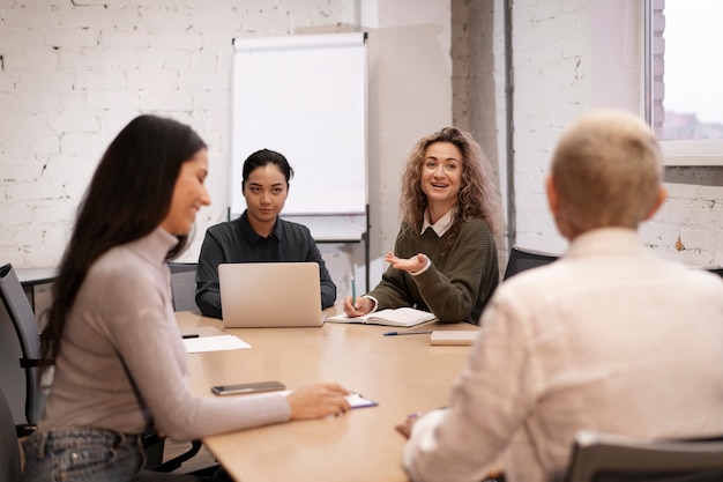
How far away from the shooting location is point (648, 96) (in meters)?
3.63

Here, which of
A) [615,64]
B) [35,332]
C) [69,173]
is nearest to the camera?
[35,332]

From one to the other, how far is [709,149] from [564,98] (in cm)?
91

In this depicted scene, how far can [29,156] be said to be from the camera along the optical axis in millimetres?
4348

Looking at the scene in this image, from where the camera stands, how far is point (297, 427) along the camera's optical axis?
5.71ft

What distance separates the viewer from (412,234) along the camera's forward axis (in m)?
3.32

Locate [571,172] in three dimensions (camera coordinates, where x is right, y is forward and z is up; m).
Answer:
(0.29, 1.21, 0.09)

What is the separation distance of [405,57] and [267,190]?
1.55m

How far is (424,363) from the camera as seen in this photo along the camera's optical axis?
2287 millimetres

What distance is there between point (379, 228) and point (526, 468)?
339 cm

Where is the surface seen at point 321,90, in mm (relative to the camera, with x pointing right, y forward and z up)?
(-198, 4375, 748)

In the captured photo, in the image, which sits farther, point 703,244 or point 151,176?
point 703,244

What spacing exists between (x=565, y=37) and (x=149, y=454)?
8.32 ft

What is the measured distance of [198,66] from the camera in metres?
4.53

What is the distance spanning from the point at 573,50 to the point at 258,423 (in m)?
2.73

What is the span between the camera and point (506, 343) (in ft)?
3.92

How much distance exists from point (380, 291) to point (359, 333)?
460 mm

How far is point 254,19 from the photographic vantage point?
4.58 metres

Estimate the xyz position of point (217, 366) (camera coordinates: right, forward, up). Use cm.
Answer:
(-38, 232, -33)

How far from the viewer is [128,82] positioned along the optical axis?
446 cm

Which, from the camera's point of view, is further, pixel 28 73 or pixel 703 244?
pixel 28 73

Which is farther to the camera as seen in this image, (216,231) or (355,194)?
(355,194)

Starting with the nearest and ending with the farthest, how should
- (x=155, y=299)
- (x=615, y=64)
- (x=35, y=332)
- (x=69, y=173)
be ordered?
(x=155, y=299), (x=35, y=332), (x=615, y=64), (x=69, y=173)
